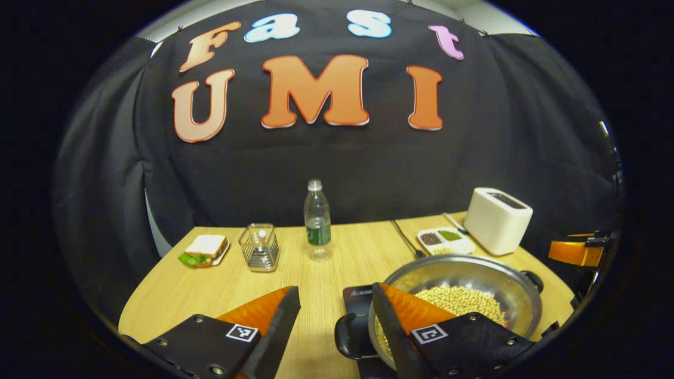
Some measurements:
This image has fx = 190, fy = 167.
The z-distance from the camera to point (427,105) is 22.7 in.
The distance between the lens and point (261,135) is 24.3 in.
The camera depth at point (212,106) is 21.4 in.
As for point (272,170) and point (479,243), the farther away is point (272,170).
The range from the camera to point (282,295) is 4.4 in.
